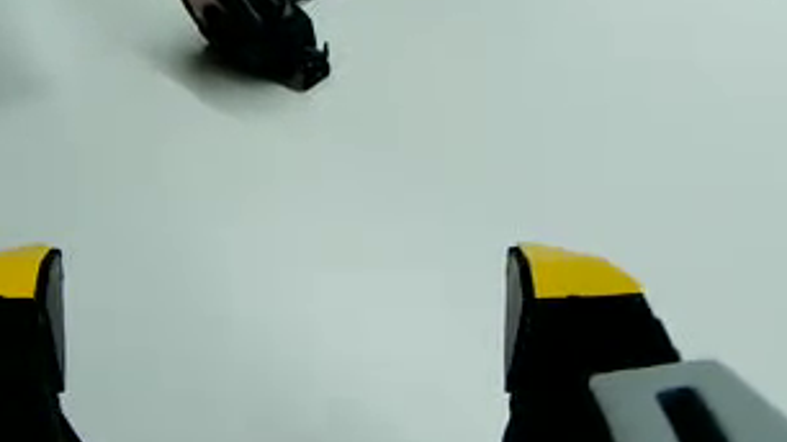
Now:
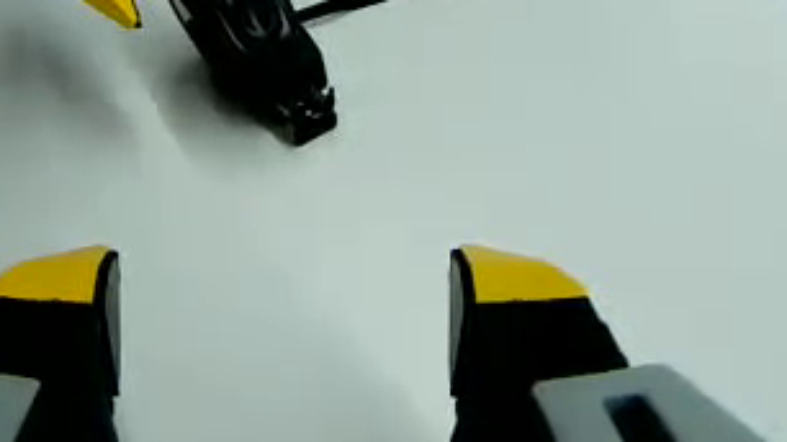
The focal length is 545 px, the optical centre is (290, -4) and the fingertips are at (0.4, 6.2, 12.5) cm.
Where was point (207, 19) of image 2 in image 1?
out of view
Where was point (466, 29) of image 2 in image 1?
[407, 3]
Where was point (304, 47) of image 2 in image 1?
[300, 18]
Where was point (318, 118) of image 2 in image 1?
[319, 66]
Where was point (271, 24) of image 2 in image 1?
out of view
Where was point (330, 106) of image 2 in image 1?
[325, 58]
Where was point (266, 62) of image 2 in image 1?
[277, 27]
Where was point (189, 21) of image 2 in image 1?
[204, 7]
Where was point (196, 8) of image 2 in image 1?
out of view
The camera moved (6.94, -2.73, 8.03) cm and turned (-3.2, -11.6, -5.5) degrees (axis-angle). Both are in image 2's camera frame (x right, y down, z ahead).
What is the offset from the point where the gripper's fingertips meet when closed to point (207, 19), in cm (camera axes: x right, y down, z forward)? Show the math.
Same point in image 1: out of view, so can't triangulate
Depth ≈ 24.8 cm
Right of the camera = (x - centre x) · depth / focal length = (207 - 290) · 24.8 / 545 = -3.8 cm
Down from the camera = (y - centre y) · depth / focal length = (19 - (-4)) · 24.8 / 545 = 1.0 cm
From the fingertips = (right, down, depth) - fingertips = (-3.8, 1.0, 24.8) - (0.4, 6.2, 12.5) = (-4.2, -5.2, 12.3) cm
Between the fingers? no
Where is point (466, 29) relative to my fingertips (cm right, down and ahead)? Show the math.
Same point in image 1: (407, 3)
Lens distortion: too large to triangulate
Depth ≈ 32.1 cm
Right of the camera ≈ 10.8 cm
Down from the camera ≈ 2.0 cm
From the fingertips = (right, down, depth) - fingertips = (10.8, 2.0, 32.1) - (0.4, 6.2, 12.5) = (10.4, -4.2, 19.6) cm
Between the fingers? no
